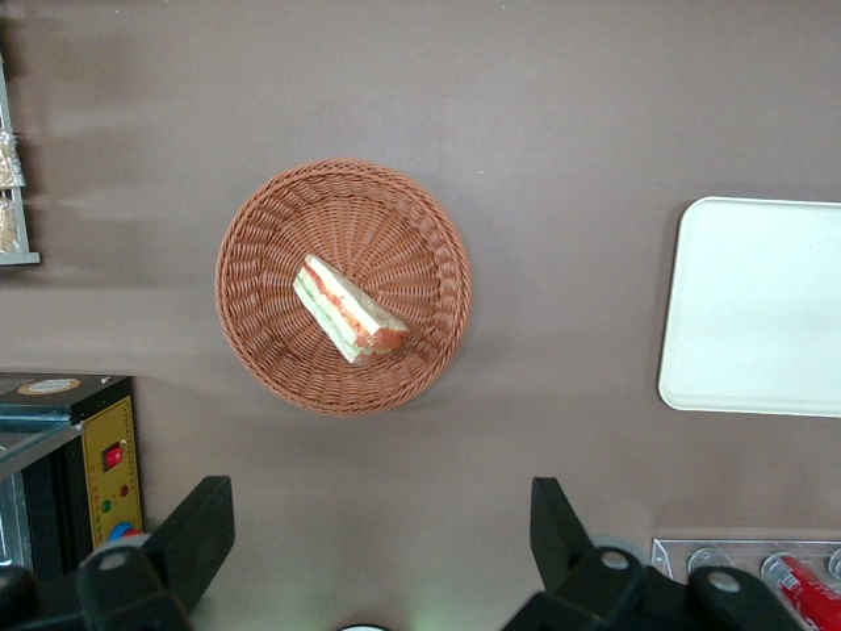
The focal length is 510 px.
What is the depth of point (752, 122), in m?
0.589
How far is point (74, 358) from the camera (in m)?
0.658
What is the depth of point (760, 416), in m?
0.652
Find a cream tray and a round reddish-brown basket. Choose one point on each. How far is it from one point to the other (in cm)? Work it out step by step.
Cream tray: at (761, 303), depth: about 62.2 cm
Round reddish-brown basket: at (264, 224), depth: about 59.5 cm
Gap in the image plane: about 60.7 cm
Depth gap = 62.2 - 59.5 = 2.7 cm
Straight-line distance = sqrt(gap in the image plane^2 + depth gap^2) = sqrt(60.7^2 + 2.7^2) = 60.8 cm
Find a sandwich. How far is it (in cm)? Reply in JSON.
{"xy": [348, 310], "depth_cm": 54.1}
